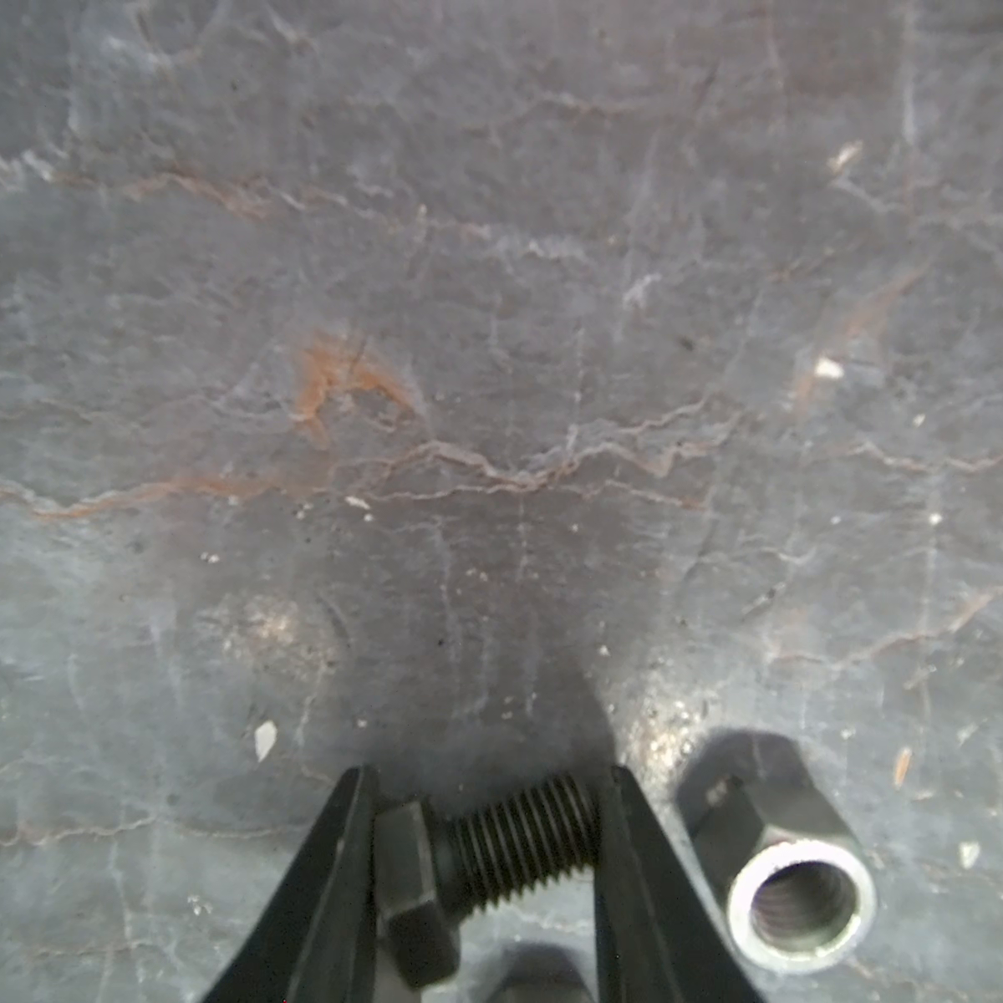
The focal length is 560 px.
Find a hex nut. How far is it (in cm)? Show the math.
Location: (777, 847)
Edge pixels: (719, 899), (855, 839)
Span in the image = sqrt((855 - 719)**2 + (899 - 839)**2) = 149 px
Real span ~ 2.4 cm
Depth = focal length * real span / span in the image = 560 * 2.4 / 149 = 9.0 cm
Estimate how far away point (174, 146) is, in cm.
8.0
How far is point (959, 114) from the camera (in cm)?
8.0
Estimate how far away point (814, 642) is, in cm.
9.3
